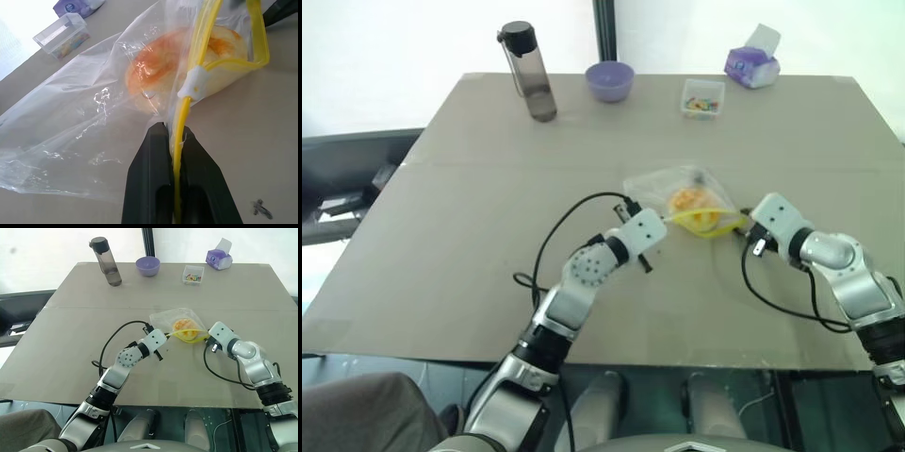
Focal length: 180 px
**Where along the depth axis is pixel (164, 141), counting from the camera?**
Roughly 69 millimeters.

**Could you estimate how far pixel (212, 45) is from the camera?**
Roughly 138 millimeters.

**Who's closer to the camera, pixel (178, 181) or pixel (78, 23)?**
Pixel (178, 181).

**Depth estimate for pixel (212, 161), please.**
Roughly 63 millimeters.

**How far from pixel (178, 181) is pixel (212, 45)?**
Roughly 112 millimeters.

